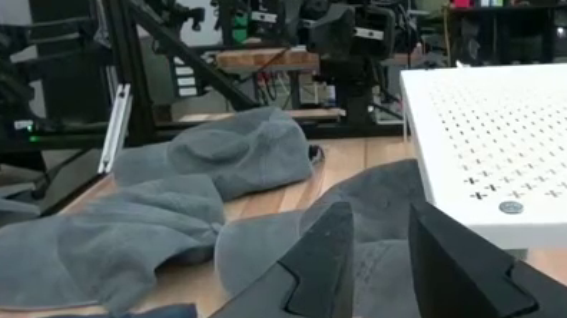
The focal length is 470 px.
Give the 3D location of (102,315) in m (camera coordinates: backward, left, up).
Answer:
(-0.407, 0.147, -0.129)

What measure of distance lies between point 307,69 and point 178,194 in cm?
140.6

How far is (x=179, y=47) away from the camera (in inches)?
30.90

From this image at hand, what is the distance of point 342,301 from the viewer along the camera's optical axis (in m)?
0.073

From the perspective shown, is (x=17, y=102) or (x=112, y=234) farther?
(x=17, y=102)

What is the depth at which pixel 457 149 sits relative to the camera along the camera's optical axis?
254mm

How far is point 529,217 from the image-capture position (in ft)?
0.574

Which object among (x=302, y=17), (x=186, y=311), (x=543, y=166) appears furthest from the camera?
(x=302, y=17)

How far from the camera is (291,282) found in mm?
68

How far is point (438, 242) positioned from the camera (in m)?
0.082

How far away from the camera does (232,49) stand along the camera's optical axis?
203.6 cm

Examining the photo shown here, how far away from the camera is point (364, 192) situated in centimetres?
42.6

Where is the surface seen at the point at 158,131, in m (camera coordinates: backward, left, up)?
(-0.866, 0.219, 0.051)

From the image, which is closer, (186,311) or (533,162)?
(533,162)

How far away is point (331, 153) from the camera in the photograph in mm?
710

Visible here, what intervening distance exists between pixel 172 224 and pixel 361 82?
398 mm

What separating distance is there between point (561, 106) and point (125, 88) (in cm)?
67.3

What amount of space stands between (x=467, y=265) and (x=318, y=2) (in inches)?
21.55

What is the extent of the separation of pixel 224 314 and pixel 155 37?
0.775m

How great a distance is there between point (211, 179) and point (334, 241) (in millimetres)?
508

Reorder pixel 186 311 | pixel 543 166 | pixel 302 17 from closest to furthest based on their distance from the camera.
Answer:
pixel 543 166 < pixel 186 311 < pixel 302 17

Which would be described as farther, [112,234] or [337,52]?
[337,52]

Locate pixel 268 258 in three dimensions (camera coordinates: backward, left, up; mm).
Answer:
(-404, 11, -85)
